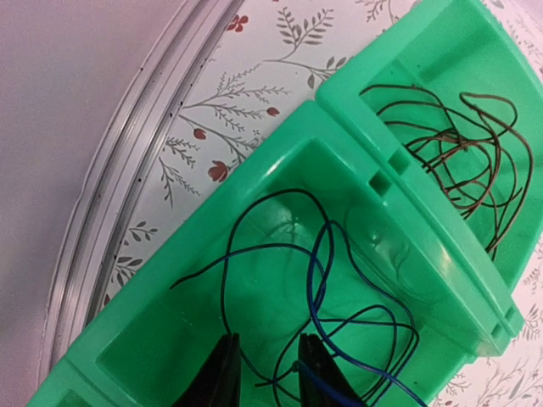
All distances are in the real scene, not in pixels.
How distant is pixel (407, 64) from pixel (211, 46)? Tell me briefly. Between pixel (211, 46) and pixel (407, 64), the distance is 5.4 inches.
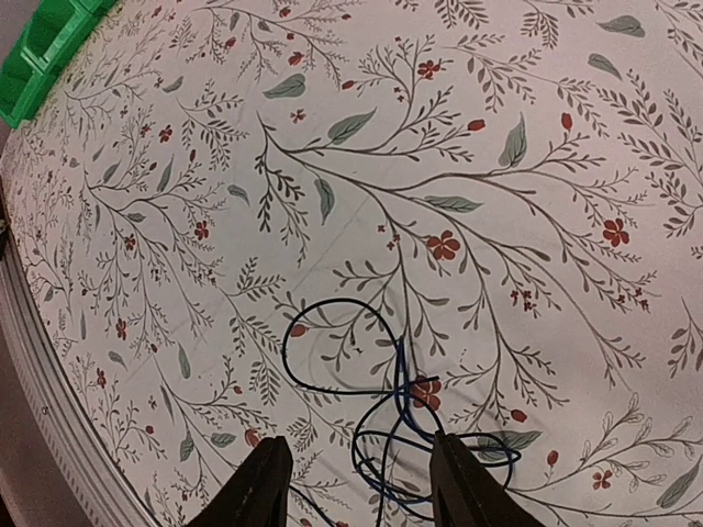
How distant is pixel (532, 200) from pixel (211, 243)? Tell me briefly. Between pixel (211, 243) and pixel (532, 200), the distance is 7.8 inches.
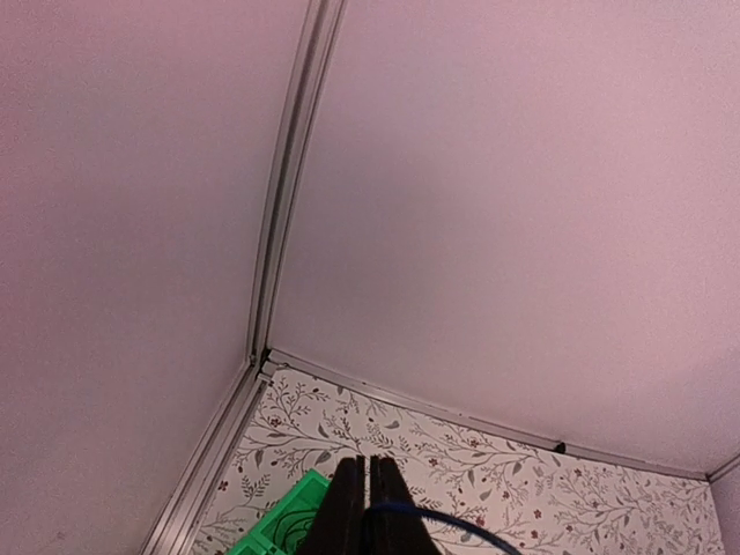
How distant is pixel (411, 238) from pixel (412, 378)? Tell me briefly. Between pixel (412, 378) and pixel (411, 238), the distance is 10.7 inches.
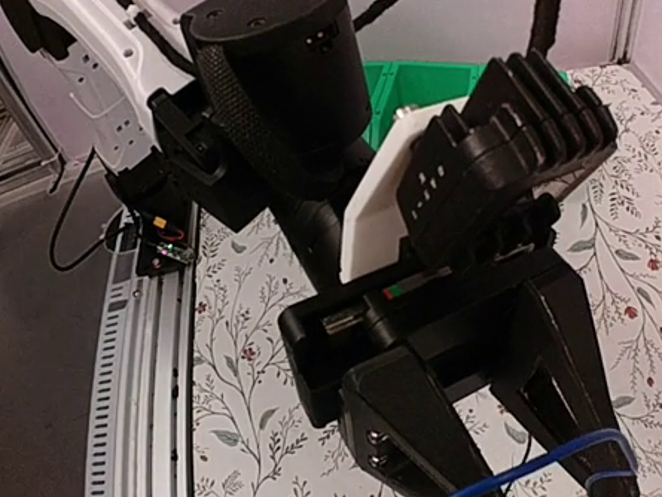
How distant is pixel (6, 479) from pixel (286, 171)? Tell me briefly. Between pixel (286, 171) and pixel (6, 479), the distance is 22.3 inches.
